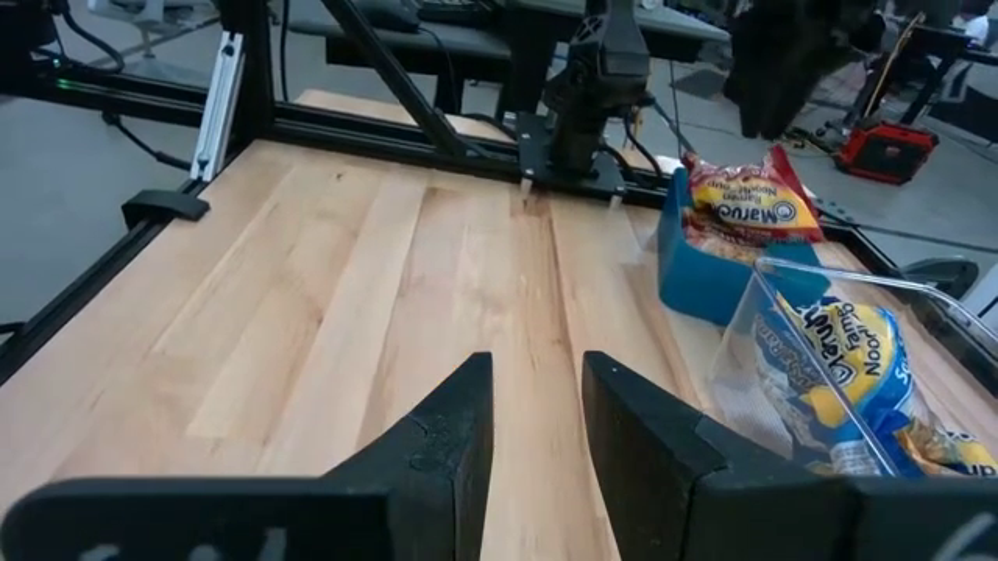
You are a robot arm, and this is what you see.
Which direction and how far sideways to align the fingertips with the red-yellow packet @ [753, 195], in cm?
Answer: 20.5 cm to the right
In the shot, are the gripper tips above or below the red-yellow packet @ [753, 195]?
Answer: below
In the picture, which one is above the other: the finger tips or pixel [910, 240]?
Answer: pixel [910, 240]
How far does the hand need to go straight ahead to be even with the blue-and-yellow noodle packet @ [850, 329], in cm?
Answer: 17.0 cm
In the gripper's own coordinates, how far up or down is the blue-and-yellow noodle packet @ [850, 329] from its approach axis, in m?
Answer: 0.072 m down
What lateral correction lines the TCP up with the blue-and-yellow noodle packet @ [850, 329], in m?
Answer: 0.197 m to the right
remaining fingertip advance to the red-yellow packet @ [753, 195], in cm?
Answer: 32.4 cm
